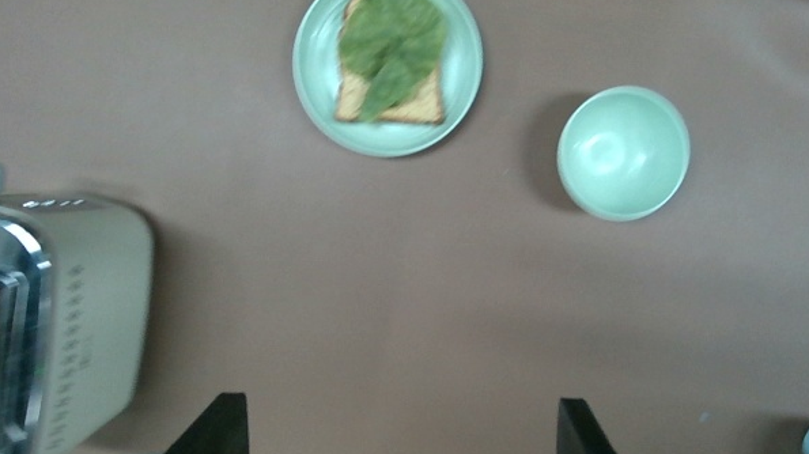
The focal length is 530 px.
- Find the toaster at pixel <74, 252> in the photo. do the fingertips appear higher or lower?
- Lower.
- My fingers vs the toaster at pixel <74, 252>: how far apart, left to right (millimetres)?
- 304 mm to the left.
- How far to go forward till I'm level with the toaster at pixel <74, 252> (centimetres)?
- 28.9 cm.
